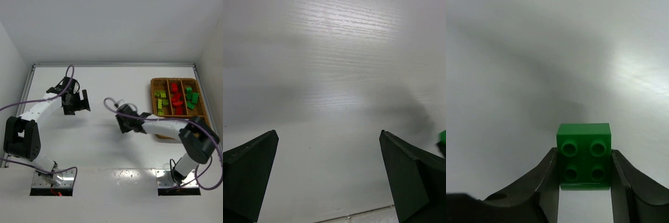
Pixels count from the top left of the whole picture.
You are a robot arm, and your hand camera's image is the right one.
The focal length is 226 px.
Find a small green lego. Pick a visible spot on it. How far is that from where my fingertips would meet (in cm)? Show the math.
Where the fingertips would meet: at (585, 154), depth ≈ 14.9 cm
Small green lego: at (584, 155), depth ≈ 13.1 cm
Forward = object depth - fingertip depth = 13.1 - 14.9 = -1.8 cm
Right of the fingertips ≈ 0.0 cm
Down from the fingertips ≈ -0.1 cm
Straight-line distance = sqrt(forward^2 + right^2 + down^2) = sqrt((-1.8)^2 + 0.0^2 + (-0.1)^2) = 1.8 cm
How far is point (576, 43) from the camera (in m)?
0.166
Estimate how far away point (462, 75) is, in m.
0.171
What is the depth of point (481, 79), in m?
0.172
